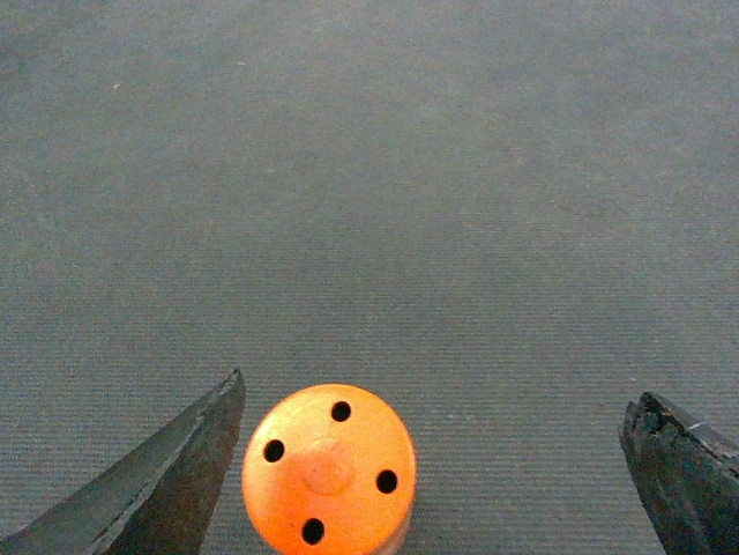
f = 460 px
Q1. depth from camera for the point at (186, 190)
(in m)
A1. ~0.304 m

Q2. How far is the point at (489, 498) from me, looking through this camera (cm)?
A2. ~18.5 cm

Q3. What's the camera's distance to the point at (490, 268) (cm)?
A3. ~25.4 cm

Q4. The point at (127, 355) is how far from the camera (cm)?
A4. ~22.9 cm

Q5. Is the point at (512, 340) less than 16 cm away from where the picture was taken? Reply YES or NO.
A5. NO

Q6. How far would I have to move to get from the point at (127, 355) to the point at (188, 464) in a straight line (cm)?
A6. ~17.6 cm

